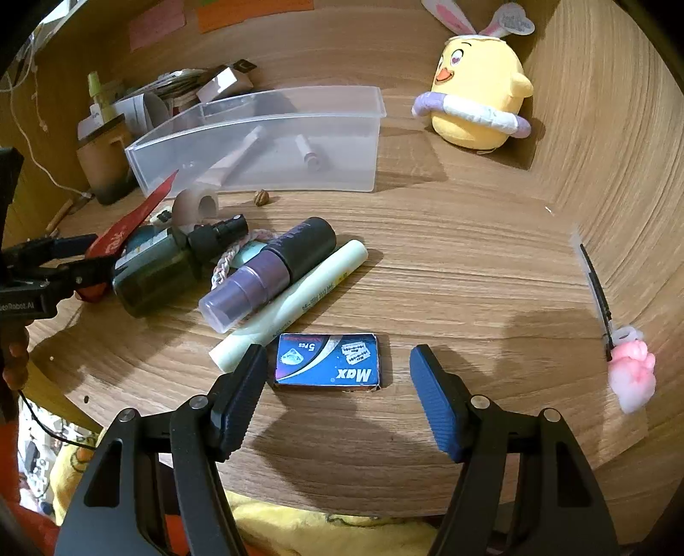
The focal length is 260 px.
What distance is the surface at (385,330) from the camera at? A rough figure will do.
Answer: The surface at (385,330) sits about 14 cm away.
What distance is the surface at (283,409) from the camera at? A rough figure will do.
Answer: The surface at (283,409) sits about 11 cm away.
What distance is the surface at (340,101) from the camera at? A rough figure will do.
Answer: The surface at (340,101) sits about 28 cm away.
